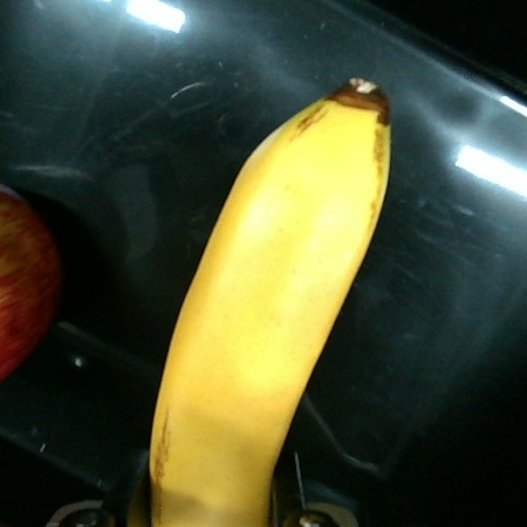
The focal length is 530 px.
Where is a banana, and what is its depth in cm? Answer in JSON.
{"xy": [269, 335], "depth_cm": 12.0}
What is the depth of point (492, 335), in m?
0.19
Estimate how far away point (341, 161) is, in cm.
11.2
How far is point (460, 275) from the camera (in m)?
0.19
